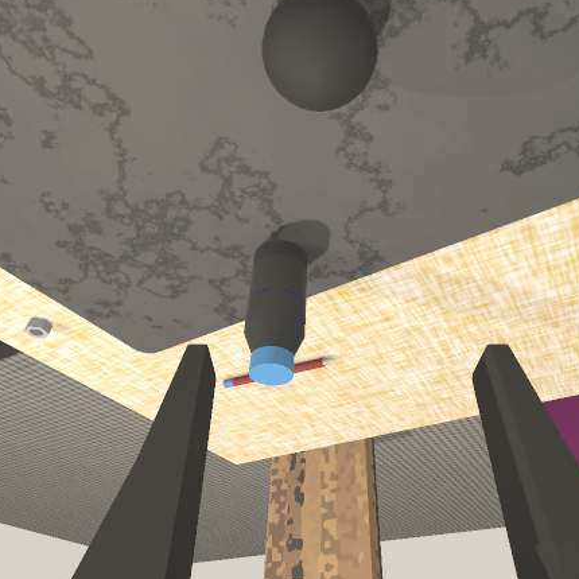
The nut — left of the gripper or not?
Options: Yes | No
Yes
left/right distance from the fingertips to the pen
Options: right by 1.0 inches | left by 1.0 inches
left by 1.0 inches
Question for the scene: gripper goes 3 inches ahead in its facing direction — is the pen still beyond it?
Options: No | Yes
Yes
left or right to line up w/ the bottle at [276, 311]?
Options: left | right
left
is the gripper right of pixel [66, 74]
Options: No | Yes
Yes
